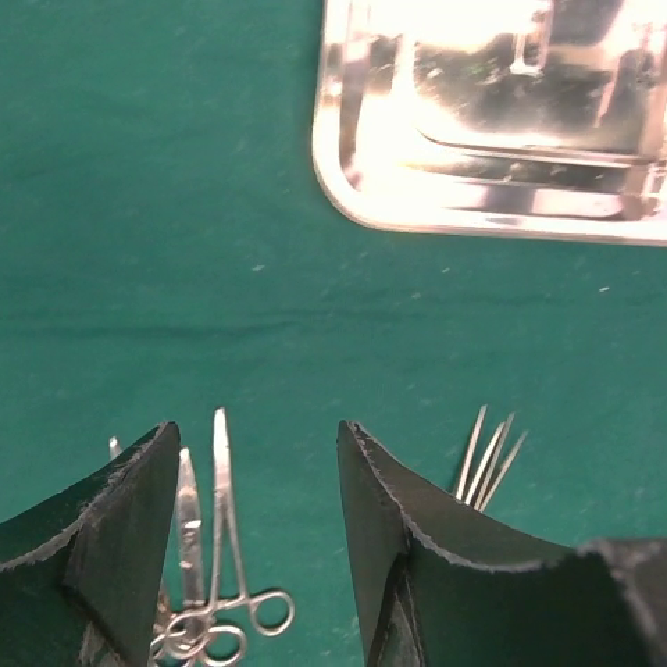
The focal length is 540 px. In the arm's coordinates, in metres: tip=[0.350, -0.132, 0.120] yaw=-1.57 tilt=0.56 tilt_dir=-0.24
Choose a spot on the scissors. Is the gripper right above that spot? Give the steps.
Scissors: pixel (189, 632)
Spot straight below the gripper: (235, 325)
Offset right in the picture ≈ -0.029 m
Offset up in the picture ≈ -0.170 m
Picture right, in the arm's axes = (cos(yaw), sin(yaw)) = (cos(-1.57), sin(-1.57)) = (0.001, -1.000)
Picture up, in the arm's axes = (-sin(yaw), cos(yaw)) = (1.000, 0.001)
Move = offset right × picture right + offset up × picture up = -0.029 × (0.001, -1.000) + (-0.170) × (1.000, 0.001) = (-0.170, 0.029) m
Target = tip + move = (0.350, -0.132) + (-0.170, 0.029) = (0.180, -0.103) m
Length of the move = √((-0.170)² + 0.029²) = 0.172 m
Lined up (within 0.02 m)? 0.172 ≥ 0.02, so no
